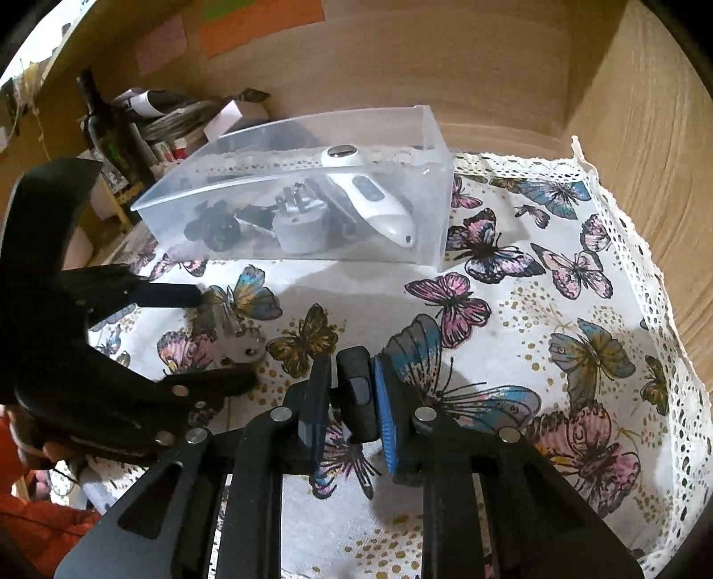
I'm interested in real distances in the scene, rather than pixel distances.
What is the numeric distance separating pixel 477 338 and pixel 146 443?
6.67 inches

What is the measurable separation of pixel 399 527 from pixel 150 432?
4.33 inches

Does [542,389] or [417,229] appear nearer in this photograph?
[542,389]

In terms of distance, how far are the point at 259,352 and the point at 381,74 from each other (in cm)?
35.1

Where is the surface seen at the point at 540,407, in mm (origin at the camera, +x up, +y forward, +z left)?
(-52, 97, -89)

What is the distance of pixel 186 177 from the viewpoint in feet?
0.777

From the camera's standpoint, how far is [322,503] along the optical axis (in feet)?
0.317

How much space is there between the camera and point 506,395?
10.8 centimetres

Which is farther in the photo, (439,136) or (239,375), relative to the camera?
(439,136)

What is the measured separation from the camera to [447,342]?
0.142m

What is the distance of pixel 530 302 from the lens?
0.147 m

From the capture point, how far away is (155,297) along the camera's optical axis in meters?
0.158

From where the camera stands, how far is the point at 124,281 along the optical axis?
14.1 centimetres

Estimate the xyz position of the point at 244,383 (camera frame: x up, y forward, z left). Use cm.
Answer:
(-4.7, 13.5, 5.6)

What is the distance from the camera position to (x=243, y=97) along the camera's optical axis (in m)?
0.290

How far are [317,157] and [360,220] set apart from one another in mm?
199

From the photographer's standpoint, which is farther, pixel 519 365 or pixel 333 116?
pixel 333 116
